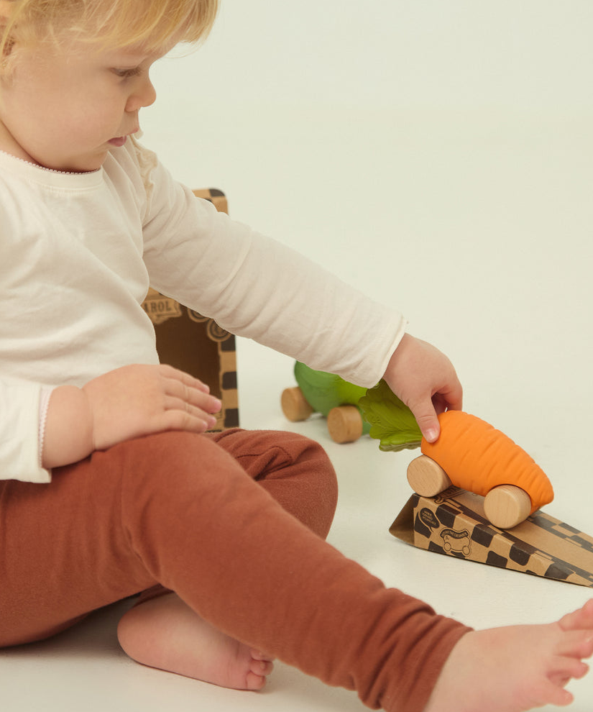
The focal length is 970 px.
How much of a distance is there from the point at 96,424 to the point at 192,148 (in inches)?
73.9

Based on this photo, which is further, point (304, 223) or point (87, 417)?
point (304, 223)

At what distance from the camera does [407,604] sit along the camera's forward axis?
2.24 ft

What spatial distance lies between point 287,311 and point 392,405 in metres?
0.17

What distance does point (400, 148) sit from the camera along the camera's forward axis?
8.60 ft

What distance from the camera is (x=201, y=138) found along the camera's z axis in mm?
2628

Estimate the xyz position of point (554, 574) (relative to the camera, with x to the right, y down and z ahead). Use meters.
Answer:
(0.26, 0.22, 0.96)

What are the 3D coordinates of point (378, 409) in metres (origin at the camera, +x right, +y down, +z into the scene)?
(0.10, 0.06, 1.13)

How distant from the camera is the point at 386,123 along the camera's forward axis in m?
2.77

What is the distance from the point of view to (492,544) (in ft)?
3.28

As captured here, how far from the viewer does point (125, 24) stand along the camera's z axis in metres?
0.79

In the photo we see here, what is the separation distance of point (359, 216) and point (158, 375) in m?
1.54

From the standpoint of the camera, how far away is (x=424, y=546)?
1052 mm

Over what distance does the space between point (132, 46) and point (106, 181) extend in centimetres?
19

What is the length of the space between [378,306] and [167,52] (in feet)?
1.27

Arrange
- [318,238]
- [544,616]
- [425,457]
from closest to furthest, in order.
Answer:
1. [544,616]
2. [425,457]
3. [318,238]

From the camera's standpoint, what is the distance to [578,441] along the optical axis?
131 centimetres

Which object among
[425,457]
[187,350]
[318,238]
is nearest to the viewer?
[425,457]

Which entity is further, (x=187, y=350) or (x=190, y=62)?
(x=190, y=62)

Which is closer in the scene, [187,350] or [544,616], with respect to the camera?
[544,616]

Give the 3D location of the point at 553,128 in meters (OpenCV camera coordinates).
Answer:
(0.72, -0.63, 2.72)

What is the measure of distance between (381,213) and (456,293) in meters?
0.49

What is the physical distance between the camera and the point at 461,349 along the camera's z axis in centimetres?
165
